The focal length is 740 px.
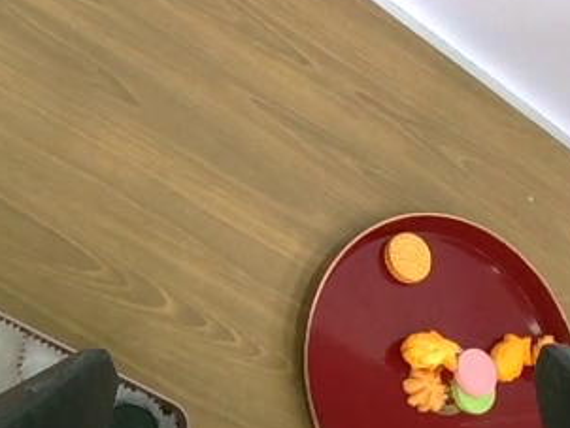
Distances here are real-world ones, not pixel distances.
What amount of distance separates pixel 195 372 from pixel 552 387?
0.462 metres

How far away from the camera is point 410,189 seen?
2.373 feet

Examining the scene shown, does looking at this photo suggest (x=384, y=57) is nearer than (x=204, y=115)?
No

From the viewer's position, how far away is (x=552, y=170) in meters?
0.818

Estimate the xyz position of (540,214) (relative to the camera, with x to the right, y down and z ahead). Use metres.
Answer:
(0.278, 0.000, 0.787)

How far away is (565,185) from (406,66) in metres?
0.227

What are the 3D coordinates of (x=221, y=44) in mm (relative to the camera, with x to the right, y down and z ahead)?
(-56, -154, 693)

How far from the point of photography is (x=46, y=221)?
0.569 metres

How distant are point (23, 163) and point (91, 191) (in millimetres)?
53

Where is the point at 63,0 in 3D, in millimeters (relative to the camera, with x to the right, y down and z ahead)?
(-184, -176, 643)

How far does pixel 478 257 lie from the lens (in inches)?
28.44

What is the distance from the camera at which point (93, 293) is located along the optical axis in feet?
1.847

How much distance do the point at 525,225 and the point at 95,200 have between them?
443 millimetres

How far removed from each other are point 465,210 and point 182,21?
32.7cm

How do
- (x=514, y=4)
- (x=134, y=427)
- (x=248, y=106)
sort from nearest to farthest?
(x=134, y=427) → (x=248, y=106) → (x=514, y=4)

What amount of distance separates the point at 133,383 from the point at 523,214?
1.528ft

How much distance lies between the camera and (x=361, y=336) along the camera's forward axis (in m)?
0.639

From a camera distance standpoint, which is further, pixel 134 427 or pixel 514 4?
pixel 514 4

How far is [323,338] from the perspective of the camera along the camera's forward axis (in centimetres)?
62.3

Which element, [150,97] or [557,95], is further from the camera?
[557,95]

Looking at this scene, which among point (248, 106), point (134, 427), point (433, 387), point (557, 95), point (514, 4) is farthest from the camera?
point (557, 95)

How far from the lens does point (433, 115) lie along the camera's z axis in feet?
2.533

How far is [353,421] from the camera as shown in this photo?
0.607 m
